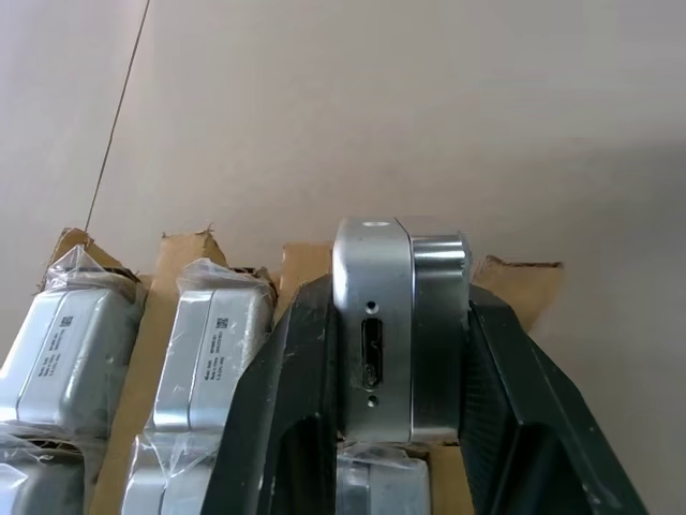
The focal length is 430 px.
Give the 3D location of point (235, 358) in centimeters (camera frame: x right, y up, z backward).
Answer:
(-3.0, -2.7, -11.3)

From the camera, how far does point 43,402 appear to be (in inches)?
4.31

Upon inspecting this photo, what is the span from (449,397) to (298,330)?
29 mm

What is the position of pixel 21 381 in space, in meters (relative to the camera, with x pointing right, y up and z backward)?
(-0.088, -0.034, -0.113)

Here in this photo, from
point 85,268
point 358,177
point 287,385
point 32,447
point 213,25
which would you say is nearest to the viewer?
point 287,385

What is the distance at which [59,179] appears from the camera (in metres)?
0.219

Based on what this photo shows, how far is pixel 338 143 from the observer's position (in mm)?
217

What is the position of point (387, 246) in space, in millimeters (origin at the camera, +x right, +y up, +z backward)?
(7, 2, -73)

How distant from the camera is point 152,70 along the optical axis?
0.846ft

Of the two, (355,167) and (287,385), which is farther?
(355,167)

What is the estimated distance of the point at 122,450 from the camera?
0.375ft

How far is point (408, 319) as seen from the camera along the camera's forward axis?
0.072 metres

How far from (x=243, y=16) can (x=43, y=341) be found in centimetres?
24.6

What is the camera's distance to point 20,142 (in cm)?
23.5

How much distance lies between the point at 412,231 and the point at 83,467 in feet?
0.349

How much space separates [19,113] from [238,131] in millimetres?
139

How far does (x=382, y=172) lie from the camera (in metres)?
0.205

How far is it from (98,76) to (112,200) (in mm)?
104

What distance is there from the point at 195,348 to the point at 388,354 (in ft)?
0.209

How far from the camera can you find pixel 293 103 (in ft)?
0.767

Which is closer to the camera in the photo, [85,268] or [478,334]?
[478,334]

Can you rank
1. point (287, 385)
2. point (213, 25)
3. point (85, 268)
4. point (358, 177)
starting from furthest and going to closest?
point (213, 25), point (358, 177), point (85, 268), point (287, 385)

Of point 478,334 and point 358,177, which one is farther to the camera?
point 358,177
